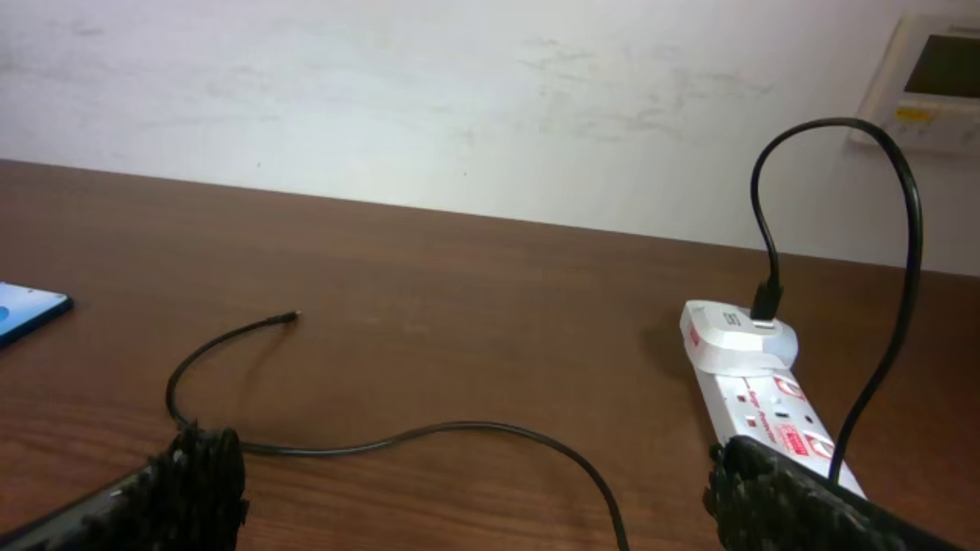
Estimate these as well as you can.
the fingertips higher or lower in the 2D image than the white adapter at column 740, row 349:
lower
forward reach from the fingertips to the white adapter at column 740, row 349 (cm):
21.5
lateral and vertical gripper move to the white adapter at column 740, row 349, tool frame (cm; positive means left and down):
(-17.2, 11.6)
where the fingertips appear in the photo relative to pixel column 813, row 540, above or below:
above
